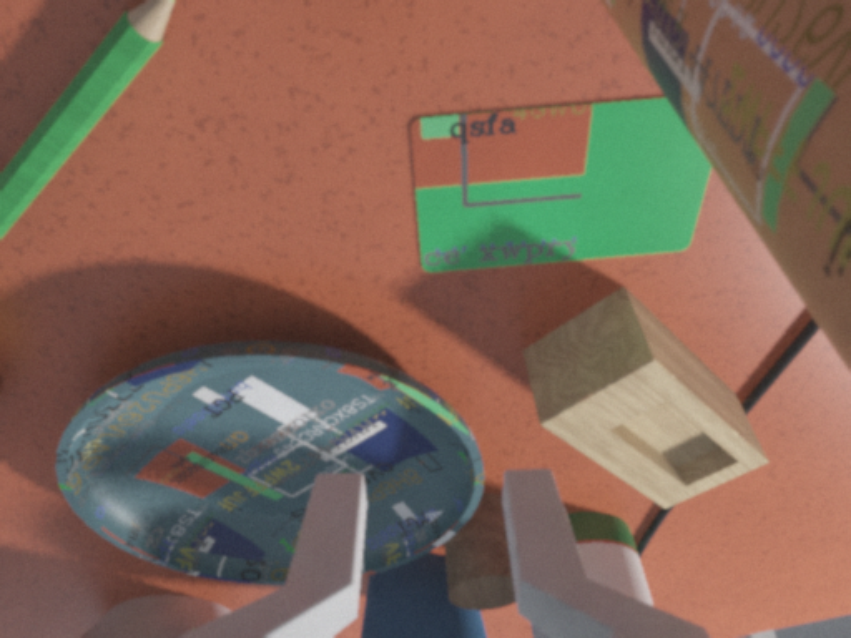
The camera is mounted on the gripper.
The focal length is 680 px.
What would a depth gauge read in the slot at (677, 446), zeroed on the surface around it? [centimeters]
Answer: 0.9 cm
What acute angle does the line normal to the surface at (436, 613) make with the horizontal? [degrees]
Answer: 8°
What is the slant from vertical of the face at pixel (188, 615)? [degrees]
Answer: 34°
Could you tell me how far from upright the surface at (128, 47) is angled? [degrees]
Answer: 89°
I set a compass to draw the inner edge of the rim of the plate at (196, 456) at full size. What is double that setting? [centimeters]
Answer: 15.3 cm
